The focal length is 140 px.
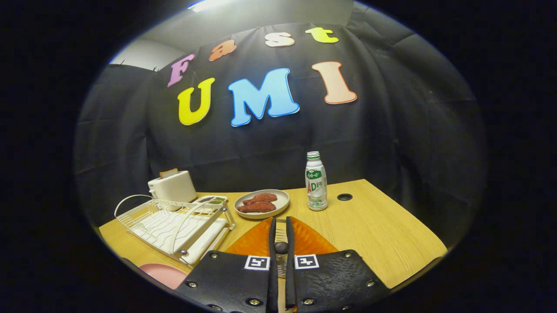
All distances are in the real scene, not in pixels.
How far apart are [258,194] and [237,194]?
0.520 feet

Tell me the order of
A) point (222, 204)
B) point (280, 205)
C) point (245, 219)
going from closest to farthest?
point (222, 204) → point (245, 219) → point (280, 205)

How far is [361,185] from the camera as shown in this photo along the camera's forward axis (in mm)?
539

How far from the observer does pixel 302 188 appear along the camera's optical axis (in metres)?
0.653

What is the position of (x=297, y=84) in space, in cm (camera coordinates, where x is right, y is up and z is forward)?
(7.1, 42.5, 58.4)

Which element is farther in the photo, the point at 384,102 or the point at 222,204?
the point at 384,102

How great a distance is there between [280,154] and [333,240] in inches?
18.82

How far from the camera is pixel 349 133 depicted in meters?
0.588

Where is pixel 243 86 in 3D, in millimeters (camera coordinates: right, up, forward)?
(-206, 455, 626)

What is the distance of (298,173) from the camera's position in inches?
25.59

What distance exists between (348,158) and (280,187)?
1.166ft

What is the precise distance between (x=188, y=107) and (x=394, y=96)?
1.165 m

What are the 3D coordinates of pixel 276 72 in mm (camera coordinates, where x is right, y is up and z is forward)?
(-28, 519, 587)

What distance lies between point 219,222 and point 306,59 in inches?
35.54

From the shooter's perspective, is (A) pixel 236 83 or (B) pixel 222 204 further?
(A) pixel 236 83

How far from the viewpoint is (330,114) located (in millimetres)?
587

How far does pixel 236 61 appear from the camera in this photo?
1.998 feet

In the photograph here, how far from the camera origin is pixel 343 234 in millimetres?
263

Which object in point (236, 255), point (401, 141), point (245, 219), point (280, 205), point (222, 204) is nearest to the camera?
point (236, 255)

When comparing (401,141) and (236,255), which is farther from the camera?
(401,141)

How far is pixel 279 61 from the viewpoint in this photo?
0.578 metres

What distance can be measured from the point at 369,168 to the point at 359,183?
4.15 inches

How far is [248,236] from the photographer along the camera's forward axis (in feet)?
0.327
